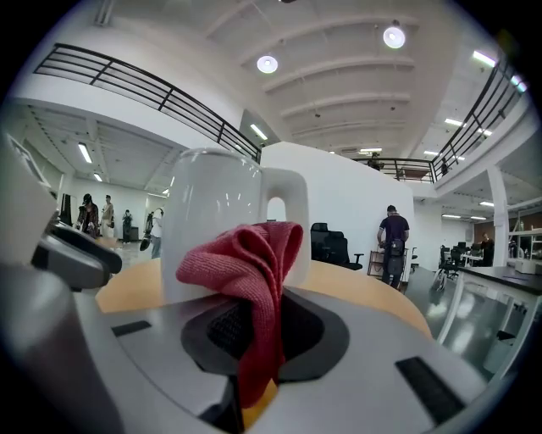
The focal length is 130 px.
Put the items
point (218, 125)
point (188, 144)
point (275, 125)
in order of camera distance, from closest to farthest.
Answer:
point (188, 144)
point (218, 125)
point (275, 125)

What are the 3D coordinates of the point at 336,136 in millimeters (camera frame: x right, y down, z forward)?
(3633, -4683, 5576)

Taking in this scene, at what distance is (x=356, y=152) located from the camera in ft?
19.434

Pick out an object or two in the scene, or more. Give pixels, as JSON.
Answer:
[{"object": "red cloth", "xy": [246, 263]}]

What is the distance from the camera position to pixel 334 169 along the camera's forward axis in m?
2.857

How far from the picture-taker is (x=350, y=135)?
17.183 feet

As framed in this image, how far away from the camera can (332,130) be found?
531.9 centimetres

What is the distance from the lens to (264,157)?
3940 mm

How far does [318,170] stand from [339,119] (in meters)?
4.270

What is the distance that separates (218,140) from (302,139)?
219.22 inches

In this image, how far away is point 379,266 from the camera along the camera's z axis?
2099 mm

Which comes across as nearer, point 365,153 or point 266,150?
point 266,150

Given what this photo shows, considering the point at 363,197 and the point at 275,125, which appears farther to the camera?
the point at 275,125

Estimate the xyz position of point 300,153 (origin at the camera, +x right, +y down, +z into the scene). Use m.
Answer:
(0.905, -2.001, 3.344)

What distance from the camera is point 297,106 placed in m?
4.372

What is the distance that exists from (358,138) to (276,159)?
5450 millimetres

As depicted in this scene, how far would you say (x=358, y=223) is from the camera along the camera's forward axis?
99.66 inches

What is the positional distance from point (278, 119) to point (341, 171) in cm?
424.7
